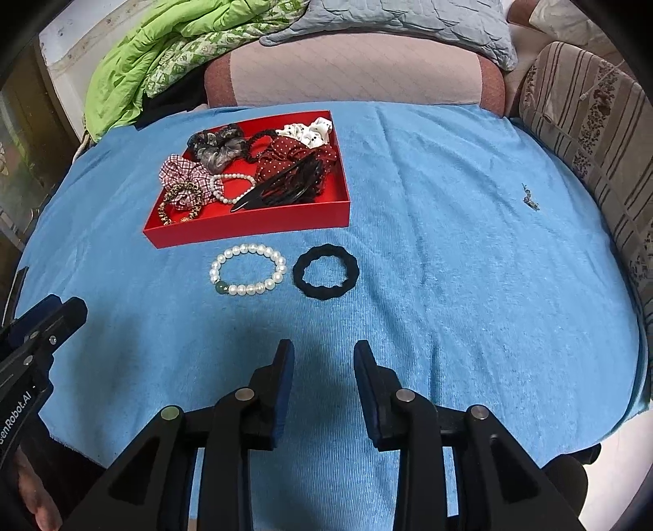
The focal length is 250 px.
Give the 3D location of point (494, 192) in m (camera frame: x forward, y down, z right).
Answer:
(0.274, -0.125, 0.241)

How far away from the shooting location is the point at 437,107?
439 mm

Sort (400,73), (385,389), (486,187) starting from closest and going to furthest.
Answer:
(385,389) < (486,187) < (400,73)

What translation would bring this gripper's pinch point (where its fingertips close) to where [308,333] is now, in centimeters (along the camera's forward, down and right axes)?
(6.8, 0.5, -1.2)

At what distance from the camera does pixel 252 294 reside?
217 mm

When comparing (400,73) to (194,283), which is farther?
(400,73)

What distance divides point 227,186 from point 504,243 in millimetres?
353

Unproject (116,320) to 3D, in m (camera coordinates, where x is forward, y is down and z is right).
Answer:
(0.208, 0.043, -0.229)

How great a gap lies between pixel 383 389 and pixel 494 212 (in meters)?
0.29

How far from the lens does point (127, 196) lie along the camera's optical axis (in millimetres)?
323

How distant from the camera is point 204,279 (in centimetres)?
23.1

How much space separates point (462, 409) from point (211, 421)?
6.91 inches

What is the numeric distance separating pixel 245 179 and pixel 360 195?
155 mm

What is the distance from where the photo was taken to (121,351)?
0.19 metres

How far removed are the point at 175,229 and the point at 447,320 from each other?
28.4cm

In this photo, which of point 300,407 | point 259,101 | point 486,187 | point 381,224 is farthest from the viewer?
point 259,101

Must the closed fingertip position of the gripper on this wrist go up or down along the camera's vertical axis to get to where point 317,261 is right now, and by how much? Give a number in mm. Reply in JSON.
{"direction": "up", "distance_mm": 56}

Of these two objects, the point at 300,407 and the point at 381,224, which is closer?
the point at 300,407

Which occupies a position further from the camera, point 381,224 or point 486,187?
point 486,187

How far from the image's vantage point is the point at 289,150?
280 mm

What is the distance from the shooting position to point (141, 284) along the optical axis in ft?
0.76

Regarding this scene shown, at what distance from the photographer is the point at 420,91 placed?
440 mm

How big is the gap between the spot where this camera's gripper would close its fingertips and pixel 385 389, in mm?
52

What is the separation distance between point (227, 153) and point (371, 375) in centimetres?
34.7

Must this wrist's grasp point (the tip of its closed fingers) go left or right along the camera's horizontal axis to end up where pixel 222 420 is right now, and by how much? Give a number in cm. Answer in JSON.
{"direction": "left", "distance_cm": 3.0}

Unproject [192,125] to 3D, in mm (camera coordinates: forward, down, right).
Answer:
(448, -367, -307)

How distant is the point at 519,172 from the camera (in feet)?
0.99
